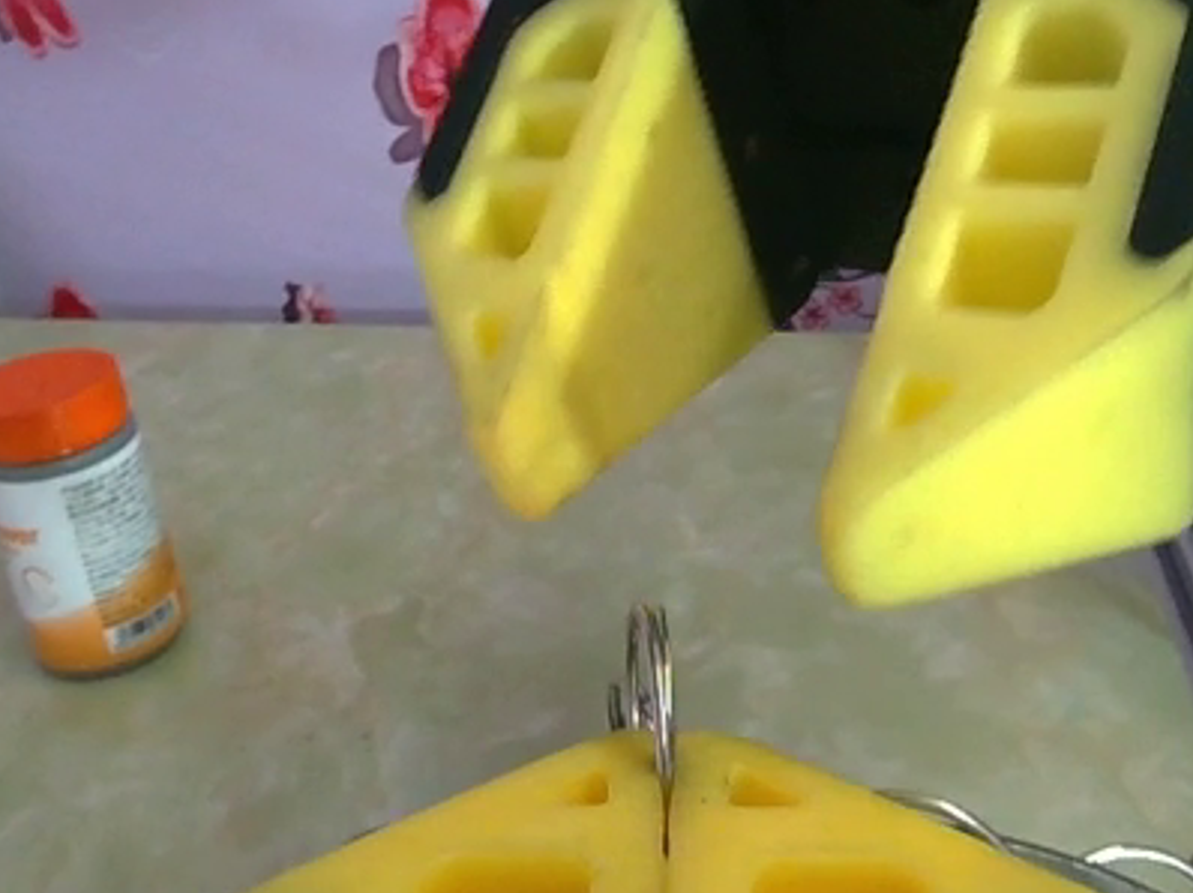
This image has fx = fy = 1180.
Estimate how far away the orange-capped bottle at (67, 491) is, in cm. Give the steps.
Actual size ≈ 11.5 cm
Edge pixels: (28, 354), (118, 668)
Size in the image = √((118 − 28)² + (668 − 354)²) = 327 px
Depth = focal length × actual size ÷ size in the image = 1180 × 11.5 ÷ 327 = 41.5 cm
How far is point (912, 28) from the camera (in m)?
0.151
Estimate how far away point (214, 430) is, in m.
0.592
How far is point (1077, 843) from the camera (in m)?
0.333
